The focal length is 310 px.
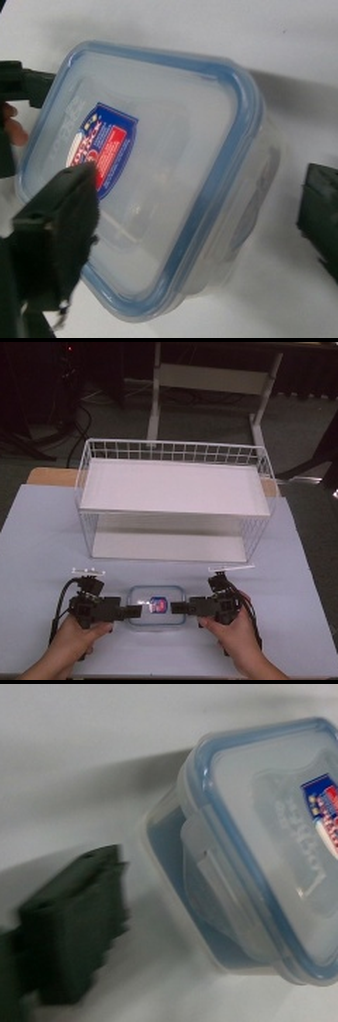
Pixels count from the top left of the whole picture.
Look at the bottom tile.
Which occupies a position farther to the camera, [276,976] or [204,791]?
[276,976]

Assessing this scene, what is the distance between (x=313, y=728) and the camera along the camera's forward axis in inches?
5.56

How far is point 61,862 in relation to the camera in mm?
114

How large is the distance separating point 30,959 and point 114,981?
49 mm

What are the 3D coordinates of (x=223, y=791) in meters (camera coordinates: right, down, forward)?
(0.017, -0.019, 0.093)

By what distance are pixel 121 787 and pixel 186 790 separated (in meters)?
0.052

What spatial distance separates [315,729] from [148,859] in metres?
0.104

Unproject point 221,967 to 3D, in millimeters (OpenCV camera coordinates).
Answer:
(23, 50, 130)

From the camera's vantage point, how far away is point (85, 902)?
0.073 m

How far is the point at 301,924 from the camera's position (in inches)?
3.64

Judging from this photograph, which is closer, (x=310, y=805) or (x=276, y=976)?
(x=310, y=805)

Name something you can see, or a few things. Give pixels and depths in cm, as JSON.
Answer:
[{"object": "red-and-blue label", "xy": [331, 815], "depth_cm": 12.1}]

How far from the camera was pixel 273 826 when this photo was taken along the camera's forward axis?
99 mm

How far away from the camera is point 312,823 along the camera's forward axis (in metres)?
0.111

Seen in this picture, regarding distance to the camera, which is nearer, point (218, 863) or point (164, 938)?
point (218, 863)

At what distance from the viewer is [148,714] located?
15.8 cm

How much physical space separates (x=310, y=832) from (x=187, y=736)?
9.2 cm

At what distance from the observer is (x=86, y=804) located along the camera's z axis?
12.6cm
